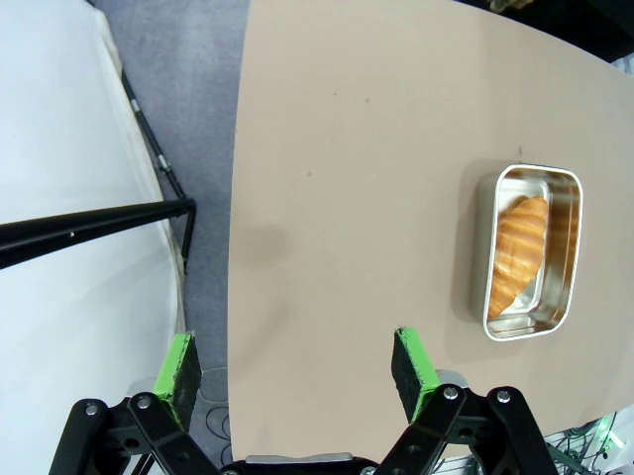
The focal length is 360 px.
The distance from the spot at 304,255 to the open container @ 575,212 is 0.315 metres.
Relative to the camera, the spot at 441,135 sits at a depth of 0.355 metres.
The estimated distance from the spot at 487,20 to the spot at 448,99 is 0.125 metres.
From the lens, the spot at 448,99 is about 0.349 metres away.
